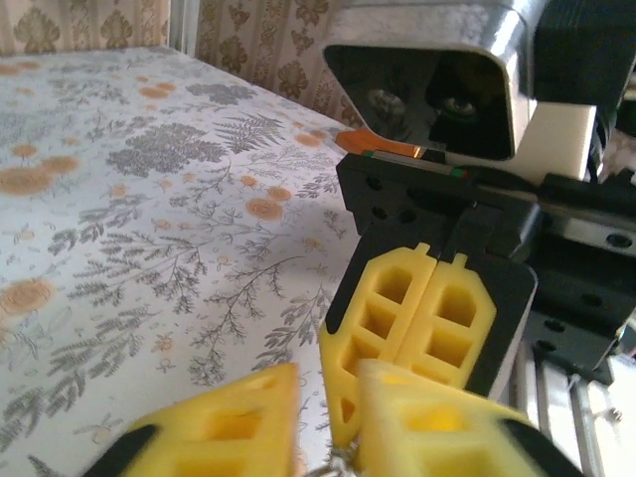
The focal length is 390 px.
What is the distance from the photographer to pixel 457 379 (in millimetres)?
98

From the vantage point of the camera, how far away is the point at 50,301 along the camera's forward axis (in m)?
0.257

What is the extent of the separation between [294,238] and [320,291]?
0.240ft

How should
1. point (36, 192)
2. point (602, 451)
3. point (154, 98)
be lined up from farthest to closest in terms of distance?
point (154, 98) > point (36, 192) > point (602, 451)

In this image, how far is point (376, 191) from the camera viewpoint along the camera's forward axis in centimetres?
13.8

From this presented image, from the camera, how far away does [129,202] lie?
0.360 m

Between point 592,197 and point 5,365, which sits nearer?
point 592,197

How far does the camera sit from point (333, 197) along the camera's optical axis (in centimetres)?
47.6

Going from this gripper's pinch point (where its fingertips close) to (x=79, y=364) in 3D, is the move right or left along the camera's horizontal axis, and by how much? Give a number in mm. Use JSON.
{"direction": "left", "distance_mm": 147}

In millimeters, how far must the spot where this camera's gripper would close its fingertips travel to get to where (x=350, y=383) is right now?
18

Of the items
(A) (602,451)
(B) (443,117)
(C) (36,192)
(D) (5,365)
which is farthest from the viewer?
(C) (36,192)

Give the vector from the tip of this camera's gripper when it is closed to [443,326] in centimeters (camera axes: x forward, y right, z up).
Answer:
(1.1, 3.1, 1.1)

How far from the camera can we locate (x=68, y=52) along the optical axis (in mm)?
605

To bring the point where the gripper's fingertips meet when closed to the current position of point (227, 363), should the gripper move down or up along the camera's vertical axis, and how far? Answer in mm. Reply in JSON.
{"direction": "down", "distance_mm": 49}

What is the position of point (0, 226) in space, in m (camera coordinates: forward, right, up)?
(0.295, -0.247, 0.010)

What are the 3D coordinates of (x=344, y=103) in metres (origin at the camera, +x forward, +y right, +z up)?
(0.736, 0.044, 0.257)

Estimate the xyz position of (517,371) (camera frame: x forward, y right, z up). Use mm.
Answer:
(332, 169, -114)

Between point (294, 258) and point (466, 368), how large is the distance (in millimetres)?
273

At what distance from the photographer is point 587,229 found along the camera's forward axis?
0.370 feet

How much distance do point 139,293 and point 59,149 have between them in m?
0.221

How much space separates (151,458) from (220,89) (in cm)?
68.7

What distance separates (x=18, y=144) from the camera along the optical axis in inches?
15.01

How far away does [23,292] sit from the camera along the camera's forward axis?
25.6 centimetres

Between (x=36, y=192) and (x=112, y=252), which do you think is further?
(x=36, y=192)

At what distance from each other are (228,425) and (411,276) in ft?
0.213

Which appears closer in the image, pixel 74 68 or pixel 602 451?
pixel 602 451

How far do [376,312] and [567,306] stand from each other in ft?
0.220
